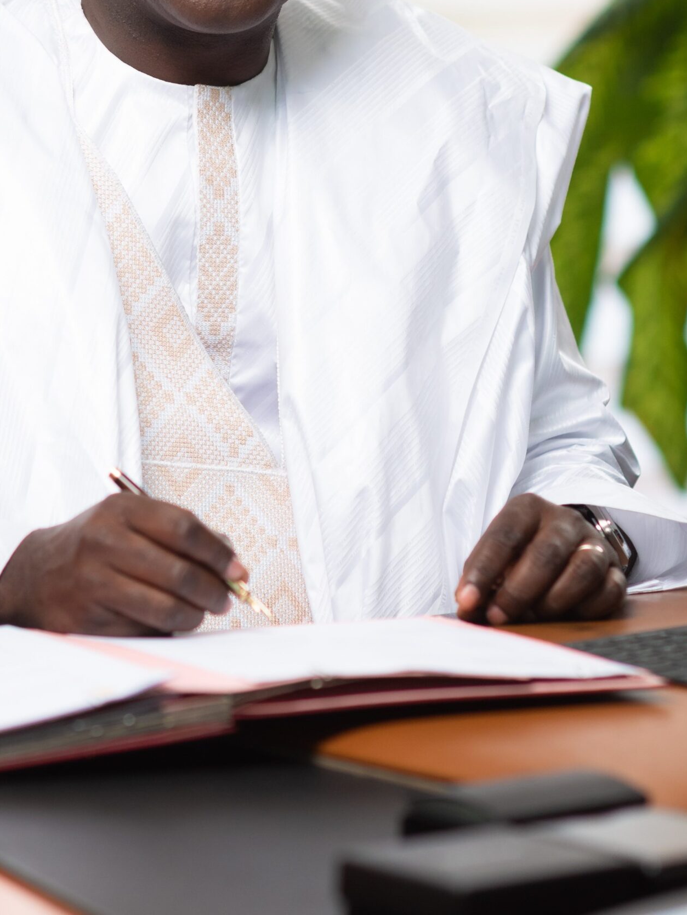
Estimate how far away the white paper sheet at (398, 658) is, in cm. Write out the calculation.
Opposite edges: (168, 684), (634, 668)
Real span ≈ 21.1 cm
Span in the image = sqrt((634 - 168)^2 + (684 - 668)^2) = 466 px
Focal length ≈ 4370 px
Distance from the camera = focal length * real span / span in the image = 4370 * 21.1 / 466 = 197.9 cm
